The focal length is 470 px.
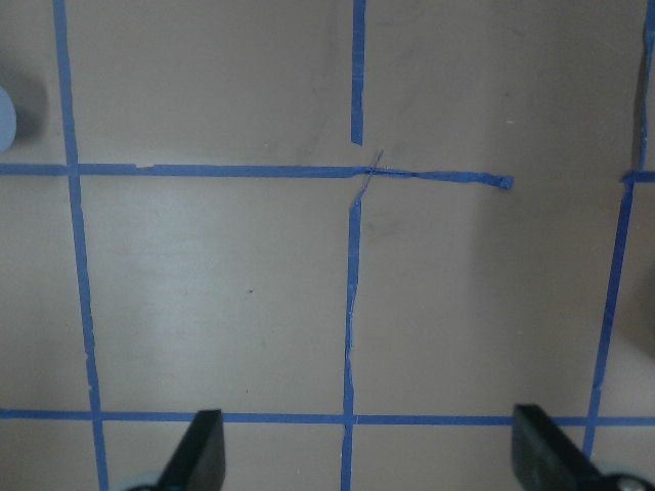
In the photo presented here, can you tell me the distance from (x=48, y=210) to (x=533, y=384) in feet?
1.553

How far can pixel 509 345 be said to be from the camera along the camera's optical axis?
1.458ft

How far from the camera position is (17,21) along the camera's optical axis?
37.7 centimetres

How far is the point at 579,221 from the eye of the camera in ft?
1.373

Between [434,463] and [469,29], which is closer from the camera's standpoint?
[469,29]

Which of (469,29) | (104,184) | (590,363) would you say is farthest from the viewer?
(590,363)

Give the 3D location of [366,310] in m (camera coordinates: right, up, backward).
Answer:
(0.031, -0.063, -0.437)

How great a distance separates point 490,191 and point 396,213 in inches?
3.30

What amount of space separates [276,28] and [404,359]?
313mm

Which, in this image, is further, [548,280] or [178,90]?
[548,280]

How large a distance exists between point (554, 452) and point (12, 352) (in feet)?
1.604

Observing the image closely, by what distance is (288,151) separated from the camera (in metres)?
0.405

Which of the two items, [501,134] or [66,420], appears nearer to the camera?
[501,134]

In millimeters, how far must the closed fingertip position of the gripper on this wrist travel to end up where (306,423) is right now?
328

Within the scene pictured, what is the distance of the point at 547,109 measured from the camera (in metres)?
0.398

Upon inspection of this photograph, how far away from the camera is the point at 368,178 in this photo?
410 millimetres

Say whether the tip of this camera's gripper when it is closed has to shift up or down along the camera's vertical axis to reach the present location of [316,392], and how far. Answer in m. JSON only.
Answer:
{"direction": "down", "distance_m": 0.084}

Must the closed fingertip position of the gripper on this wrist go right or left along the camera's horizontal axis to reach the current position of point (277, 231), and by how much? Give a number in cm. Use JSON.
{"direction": "left", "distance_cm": 6.0}

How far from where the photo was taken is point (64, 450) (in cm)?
47.1

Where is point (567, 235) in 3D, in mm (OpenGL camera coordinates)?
(208, 6, -421)

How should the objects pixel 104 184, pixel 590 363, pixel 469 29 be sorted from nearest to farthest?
pixel 469 29
pixel 104 184
pixel 590 363

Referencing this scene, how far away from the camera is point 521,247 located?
1.389 feet

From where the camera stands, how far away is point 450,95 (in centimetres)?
39.5

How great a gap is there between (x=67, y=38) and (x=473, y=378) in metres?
0.465

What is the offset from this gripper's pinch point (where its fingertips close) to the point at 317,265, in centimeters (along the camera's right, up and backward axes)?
(-2.5, 3.9, -26.8)

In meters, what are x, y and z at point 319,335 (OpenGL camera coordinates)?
(-0.013, -0.087, -0.442)

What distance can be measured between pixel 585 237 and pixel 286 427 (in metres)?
0.332
